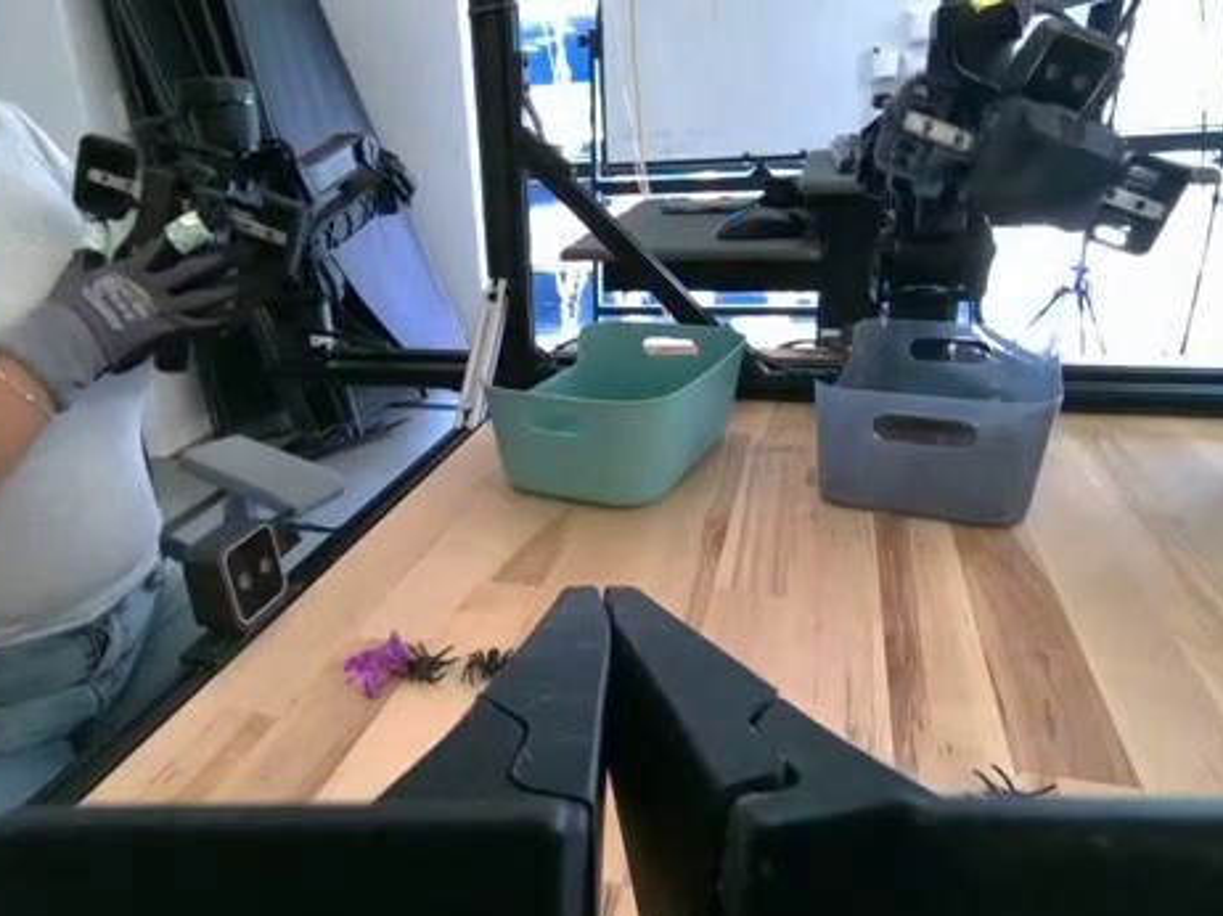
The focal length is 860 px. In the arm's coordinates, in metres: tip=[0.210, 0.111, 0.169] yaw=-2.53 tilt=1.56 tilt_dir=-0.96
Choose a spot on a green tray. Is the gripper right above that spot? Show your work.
Green tray: at (604, 435)
Going straight down, the gripper lands: below the picture
Error right in the picture ≈ 0.030 m
Error up in the picture ≈ 0.422 m
Picture right, in the arm's axes = (cos(yaw), sin(yaw)) = (cos(-2.53), sin(-2.53)) = (-0.819, -0.574)
Picture up, in the arm's axes = (-sin(yaw), cos(yaw)) = (0.574, -0.819)
Move = error right × picture right + error up × picture up = 0.030 × (-0.819, -0.574) + 0.422 × (0.574, -0.819) = (0.218, -0.363) m
New position = tip + move = (0.210, 0.111) + (0.218, -0.363) = (0.428, -0.252) m
Distance to move = √(0.218² + (-0.363)²) = 0.423 m
Lined up (within 0.02 m)? 0.423 ≥ 0.02, so no
